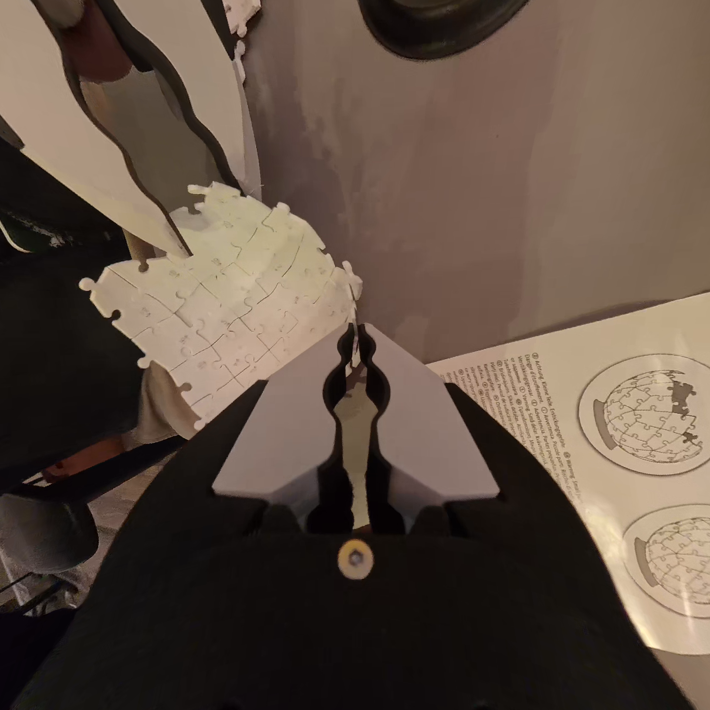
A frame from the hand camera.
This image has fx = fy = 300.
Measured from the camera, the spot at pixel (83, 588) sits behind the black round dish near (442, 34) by 246 cm.
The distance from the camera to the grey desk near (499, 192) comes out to 13 cm.
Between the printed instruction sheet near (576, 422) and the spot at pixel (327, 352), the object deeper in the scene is the printed instruction sheet near (576, 422).
